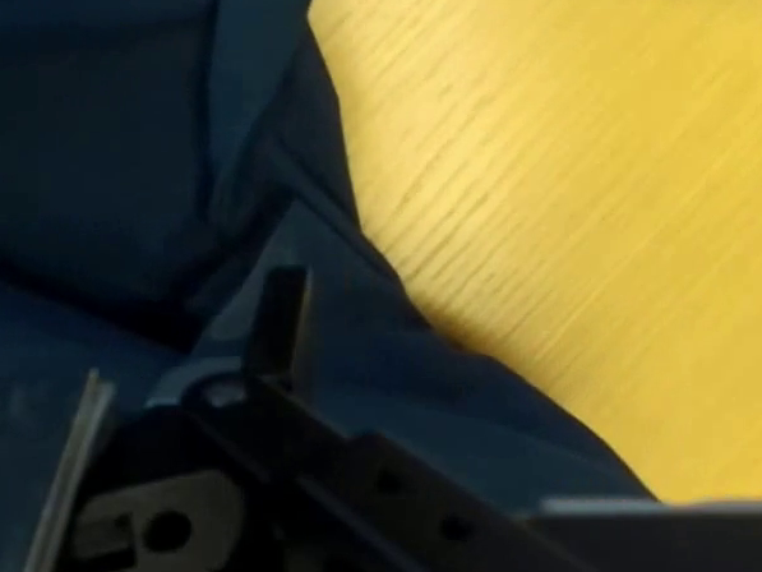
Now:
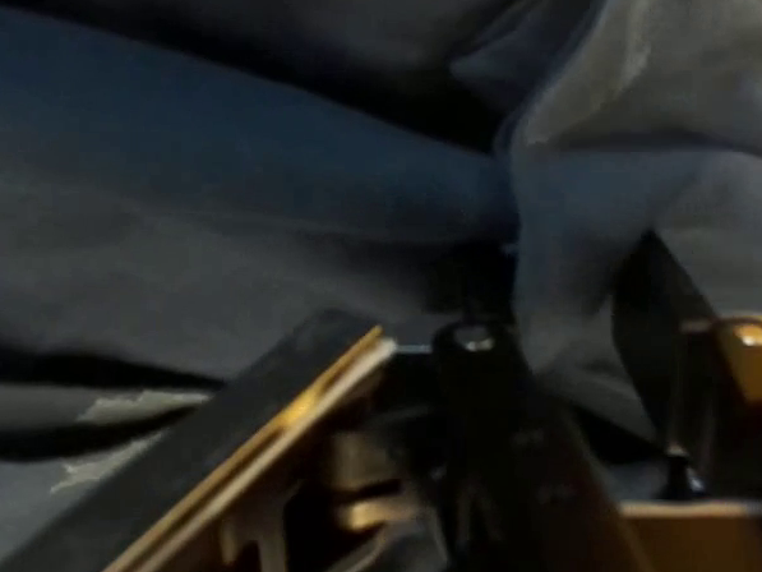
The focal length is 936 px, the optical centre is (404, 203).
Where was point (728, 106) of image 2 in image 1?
[368, 331]
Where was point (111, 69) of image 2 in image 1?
out of view
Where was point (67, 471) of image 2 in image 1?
out of view
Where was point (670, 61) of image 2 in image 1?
[326, 300]
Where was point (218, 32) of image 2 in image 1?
[46, 276]
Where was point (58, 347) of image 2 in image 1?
out of view
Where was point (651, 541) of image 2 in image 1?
on the gripper
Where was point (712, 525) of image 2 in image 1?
on the gripper
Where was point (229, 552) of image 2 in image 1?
on the gripper
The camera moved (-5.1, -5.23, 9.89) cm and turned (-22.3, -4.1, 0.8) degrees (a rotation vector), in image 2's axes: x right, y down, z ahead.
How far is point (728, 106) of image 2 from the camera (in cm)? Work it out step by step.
Match in image 1: (368, 331)
Lens distortion: small
With the camera's turn undone = (368, 331) rotated by (22.3, 4.1, -0.8) degrees = (435, -39)
Disparity in x = 435 - 728 = -293 px
Pixels from centre = 435 - 404 = 31 px
Depth = (focal length * move right - pixels from centre * move ahead) / disparity = (936 * (-5.1) - 31 * 9.89) / (-293) = (-4773.6 - 306.59) / (-293) = -5080.19 / (-293) = 17.3 cm
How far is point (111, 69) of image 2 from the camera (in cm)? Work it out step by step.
Match in image 1: out of view, so can't triangulate
Estimated depth: about 15.3 cm
